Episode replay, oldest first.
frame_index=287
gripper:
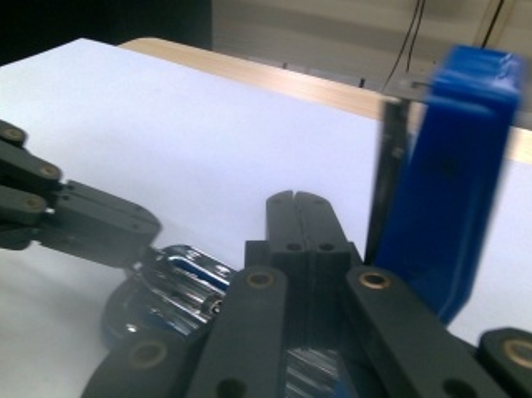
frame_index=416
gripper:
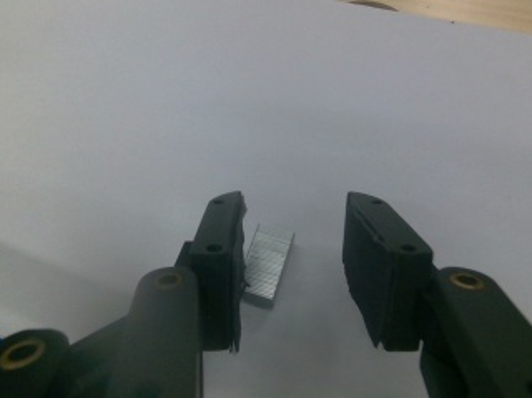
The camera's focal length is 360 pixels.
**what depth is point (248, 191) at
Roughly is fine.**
14 centimetres

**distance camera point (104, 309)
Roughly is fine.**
12 centimetres

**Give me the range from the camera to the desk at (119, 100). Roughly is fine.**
17 centimetres

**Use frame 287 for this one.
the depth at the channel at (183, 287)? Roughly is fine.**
15 centimetres

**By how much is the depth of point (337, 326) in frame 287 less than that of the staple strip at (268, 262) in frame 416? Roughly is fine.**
4 centimetres

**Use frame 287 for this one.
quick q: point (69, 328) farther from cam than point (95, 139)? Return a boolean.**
False

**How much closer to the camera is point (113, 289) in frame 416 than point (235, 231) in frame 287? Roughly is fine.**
9 centimetres

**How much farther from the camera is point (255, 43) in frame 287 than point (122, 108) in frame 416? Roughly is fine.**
131 centimetres

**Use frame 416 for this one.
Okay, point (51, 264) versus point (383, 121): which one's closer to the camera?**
Point (51, 264)

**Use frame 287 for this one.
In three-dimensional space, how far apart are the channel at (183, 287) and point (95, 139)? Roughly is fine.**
18 centimetres

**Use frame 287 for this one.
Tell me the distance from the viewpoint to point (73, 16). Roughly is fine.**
75 centimetres

